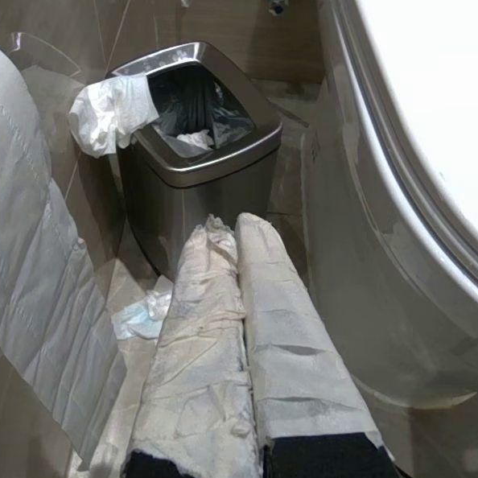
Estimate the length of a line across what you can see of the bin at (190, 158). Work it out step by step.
Physical size ≈ 21.2 cm
Edge pixels: (120, 170), (278, 145)
Apparent size = √((278 - 120)² + (170 - 145)²) = 160 px
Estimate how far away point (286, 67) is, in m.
1.112
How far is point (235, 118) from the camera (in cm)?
70.2
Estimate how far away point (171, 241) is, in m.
0.731
